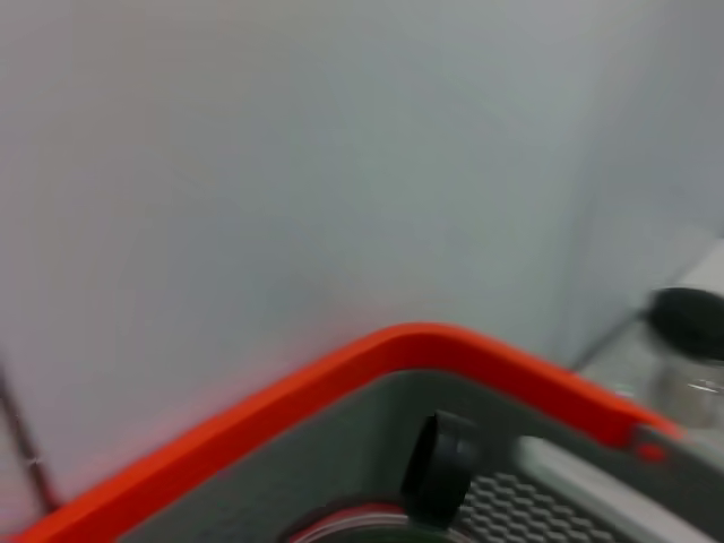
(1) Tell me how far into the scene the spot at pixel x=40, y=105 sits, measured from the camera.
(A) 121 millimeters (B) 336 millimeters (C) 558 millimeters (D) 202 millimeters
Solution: (D) 202 millimeters
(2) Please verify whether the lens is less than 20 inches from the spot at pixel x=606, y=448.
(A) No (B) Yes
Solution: (B) Yes
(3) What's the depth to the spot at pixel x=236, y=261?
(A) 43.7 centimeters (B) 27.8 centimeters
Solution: (B) 27.8 centimeters
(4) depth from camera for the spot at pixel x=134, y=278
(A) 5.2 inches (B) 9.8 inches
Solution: (B) 9.8 inches
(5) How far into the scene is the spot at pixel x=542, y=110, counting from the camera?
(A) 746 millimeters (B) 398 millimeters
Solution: (B) 398 millimeters
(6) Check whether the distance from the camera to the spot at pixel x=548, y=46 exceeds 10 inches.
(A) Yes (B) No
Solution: (A) Yes
